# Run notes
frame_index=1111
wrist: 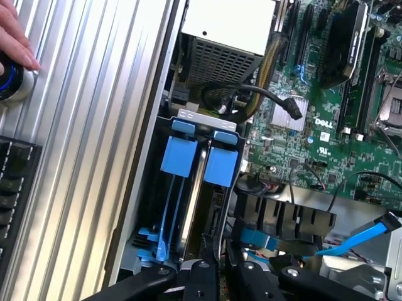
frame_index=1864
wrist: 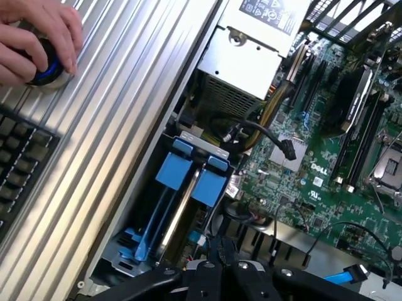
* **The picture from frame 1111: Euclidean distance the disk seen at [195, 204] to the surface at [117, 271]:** 6.9 cm.
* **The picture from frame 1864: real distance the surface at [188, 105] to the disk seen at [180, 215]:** 10.4 cm.
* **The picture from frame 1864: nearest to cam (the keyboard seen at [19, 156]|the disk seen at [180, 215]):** The disk.
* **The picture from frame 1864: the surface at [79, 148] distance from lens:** 35.8 cm.
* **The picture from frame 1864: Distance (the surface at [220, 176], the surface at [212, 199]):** 2.0 cm.
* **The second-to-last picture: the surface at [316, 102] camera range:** 34.1 cm.
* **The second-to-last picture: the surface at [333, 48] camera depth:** 30.4 cm.
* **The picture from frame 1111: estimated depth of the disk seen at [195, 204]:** 18.6 cm.
